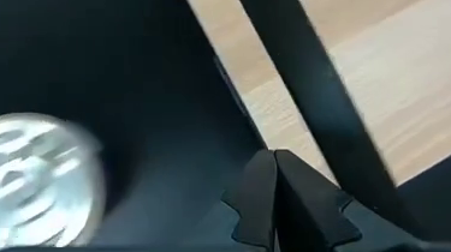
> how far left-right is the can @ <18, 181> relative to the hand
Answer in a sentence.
That's 12.8cm to the left.
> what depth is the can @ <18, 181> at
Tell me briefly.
About 20.4cm.
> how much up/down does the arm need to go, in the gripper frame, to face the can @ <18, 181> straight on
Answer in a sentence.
Moving 5.4cm down aligns it.
